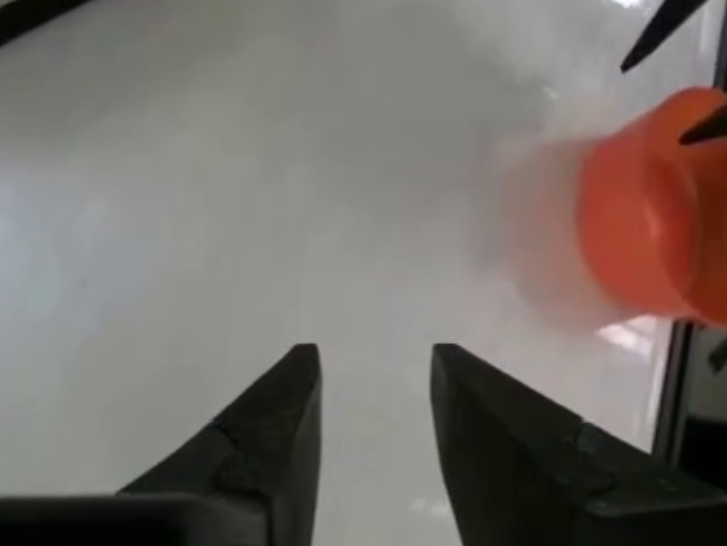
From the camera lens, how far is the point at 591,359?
0.33m

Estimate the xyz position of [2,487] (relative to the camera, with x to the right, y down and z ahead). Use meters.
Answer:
(-0.116, 0.069, 0.192)

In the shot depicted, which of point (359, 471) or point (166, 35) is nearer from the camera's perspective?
point (166, 35)

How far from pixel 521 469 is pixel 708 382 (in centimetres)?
36.2

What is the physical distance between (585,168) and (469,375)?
0.914 feet

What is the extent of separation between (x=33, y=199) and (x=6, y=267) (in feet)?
0.08

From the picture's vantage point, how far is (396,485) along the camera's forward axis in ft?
0.88

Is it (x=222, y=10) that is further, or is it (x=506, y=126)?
(x=506, y=126)

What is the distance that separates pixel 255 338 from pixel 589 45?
0.836 ft

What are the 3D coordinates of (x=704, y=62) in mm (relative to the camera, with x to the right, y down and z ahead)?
(217, -134, 410)

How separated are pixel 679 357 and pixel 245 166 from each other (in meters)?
0.27

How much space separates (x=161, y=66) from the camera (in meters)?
0.23

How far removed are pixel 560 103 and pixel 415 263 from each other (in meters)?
0.13

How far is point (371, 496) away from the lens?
26.0 cm

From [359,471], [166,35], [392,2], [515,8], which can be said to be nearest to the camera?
[166,35]

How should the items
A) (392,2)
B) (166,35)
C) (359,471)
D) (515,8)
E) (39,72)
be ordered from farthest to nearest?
(515,8) → (392,2) → (359,471) → (166,35) → (39,72)

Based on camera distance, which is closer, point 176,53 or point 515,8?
point 176,53

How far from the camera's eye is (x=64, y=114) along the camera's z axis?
0.694ft

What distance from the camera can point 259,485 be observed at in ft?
0.20

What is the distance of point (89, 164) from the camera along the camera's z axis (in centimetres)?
21.4

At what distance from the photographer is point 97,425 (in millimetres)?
208

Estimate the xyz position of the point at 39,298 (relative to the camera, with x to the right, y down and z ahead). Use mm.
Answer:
(-109, 8, 203)

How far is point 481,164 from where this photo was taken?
12.10 inches
